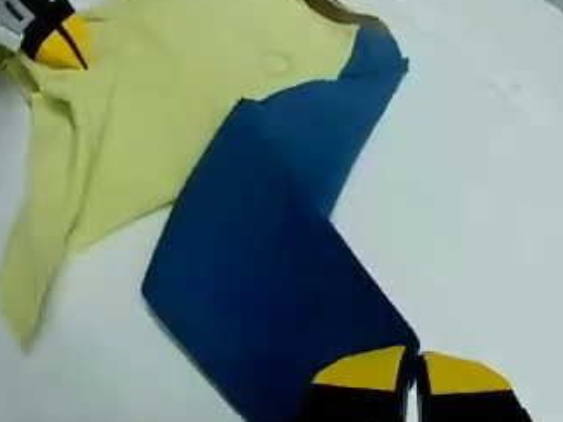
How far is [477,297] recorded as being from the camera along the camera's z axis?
0.643 ft

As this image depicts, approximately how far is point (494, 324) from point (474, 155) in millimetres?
143

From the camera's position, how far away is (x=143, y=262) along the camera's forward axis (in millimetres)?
191

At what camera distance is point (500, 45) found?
386mm

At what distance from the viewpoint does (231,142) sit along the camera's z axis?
0.20m

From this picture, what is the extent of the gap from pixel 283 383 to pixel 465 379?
9.2 cm

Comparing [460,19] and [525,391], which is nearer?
[525,391]

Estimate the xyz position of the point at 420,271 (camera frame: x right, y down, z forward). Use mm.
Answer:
(81, 37, 203)

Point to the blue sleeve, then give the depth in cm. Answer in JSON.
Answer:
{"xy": [267, 254], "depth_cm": 18.1}

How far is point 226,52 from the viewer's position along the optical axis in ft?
0.94

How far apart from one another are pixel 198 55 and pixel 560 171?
0.35 m

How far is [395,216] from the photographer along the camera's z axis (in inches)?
8.78

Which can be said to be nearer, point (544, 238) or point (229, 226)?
point (229, 226)

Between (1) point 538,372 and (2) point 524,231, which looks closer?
(1) point 538,372

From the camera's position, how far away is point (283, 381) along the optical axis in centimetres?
15.2

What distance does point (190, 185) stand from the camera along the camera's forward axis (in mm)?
202

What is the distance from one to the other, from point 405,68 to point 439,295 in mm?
216

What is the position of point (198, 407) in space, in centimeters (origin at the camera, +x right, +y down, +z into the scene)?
(-4.6, 9.2, 15.5)
